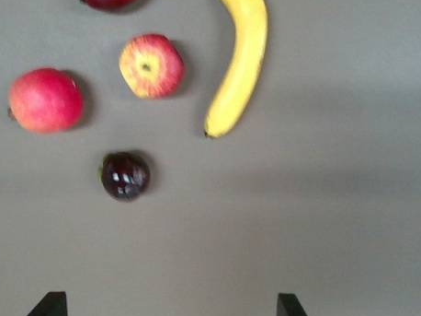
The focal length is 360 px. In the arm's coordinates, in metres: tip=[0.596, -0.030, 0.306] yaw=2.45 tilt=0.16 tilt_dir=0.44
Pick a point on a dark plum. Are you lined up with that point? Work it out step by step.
Dark plum: at (124, 175)
Going straight down, the gripper lands at: (201, 170)
Error right in the image ≈ -0.089 m
Error up in the image ≈ 0.006 m
Image right, in the arm's axes = (cos(yaw), sin(yaw)) = (cos(2.45), sin(2.45)) = (-0.770, 0.638)
Image up, in the arm's axes = (-sin(yaw), cos(yaw)) = (-0.638, -0.770)
Move = error right × image right + error up × image up = -0.089 × (-0.770, 0.638) + 0.006 × (-0.638, -0.770) = (0.065, -0.061) m
New position = tip + move = (0.596, -0.030) + (0.065, -0.061) = (0.661, -0.091) m
Length of the move = √(0.065² + (-0.061)²) = 0.089 m
Lined up (within 0.02 m)? 0.089 ≥ 0.02, so no
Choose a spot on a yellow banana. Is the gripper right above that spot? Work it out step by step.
Yellow banana: at (240, 43)
Going straight down, the gripper lands at: (201, 170)
Error right in the image ≈ 0.046 m
Error up in the image ≈ 0.150 m
Image right, in the arm's axes = (cos(yaw), sin(yaw)) = (cos(2.45), sin(2.45)) = (-0.770, 0.638)
Image up, in the arm's axes = (-sin(yaw), cos(yaw)) = (-0.638, -0.770)
Move = error right × image right + error up × image up = 0.046 × (-0.770, 0.638) + 0.150 × (-0.638, -0.770) = (-0.131, -0.086) m
New position = tip + move = (0.596, -0.030) + (-0.131, -0.086) = (0.465, -0.116) m
Length of the move = √((-0.131)² + (-0.086)²) = 0.157 m
Lined up (within 0.02 m)? 0.157 ≥ 0.02, so no
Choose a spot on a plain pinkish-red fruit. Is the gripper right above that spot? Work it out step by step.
Plain pinkish-red fruit: at (45, 99)
Going straight down, the gripper lands at: (201, 170)
Error right in the image ≈ -0.165 m
Error up in the image ≈ 0.096 m
Image right, in the arm's axes = (cos(yaw), sin(yaw)) = (cos(2.45), sin(2.45)) = (-0.770, 0.638)
Image up, in the arm's axes = (-sin(yaw), cos(yaw)) = (-0.638, -0.770)
Move = error right × image right + error up × image up = -0.165 × (-0.770, 0.638) + 0.096 × (-0.638, -0.770) = (0.066, -0.179) m
New position = tip + move = (0.596, -0.030) + (0.066, -0.179) = (0.662, -0.209) m
Length of the move = √(0.066² + (-0.179)²) = 0.191 m
Lined up (within 0.02 m)? 0.191 ≥ 0.02, so no
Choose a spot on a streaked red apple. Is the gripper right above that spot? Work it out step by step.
Streaked red apple: at (150, 65)
Going straight down, the gripper lands at: (201, 170)
Error right in the image ≈ -0.050 m
Error up in the image ≈ 0.128 m
Image right, in the arm's axes = (cos(yaw), sin(yaw)) = (cos(2.45), sin(2.45)) = (-0.770, 0.638)
Image up, in the arm's axes = (-sin(yaw), cos(yaw)) = (-0.638, -0.770)
Move = error right × image right + error up × image up = -0.050 × (-0.770, 0.638) + 0.128 × (-0.638, -0.770) = (-0.043, -0.130) m
New position = tip + move = (0.596, -0.030) + (-0.043, -0.130) = (0.553, -0.160) m
Length of the move = √((-0.043)² + (-0.130)²) = 0.137 m
Lined up (within 0.02 m)? 0.137 ≥ 0.02, so no
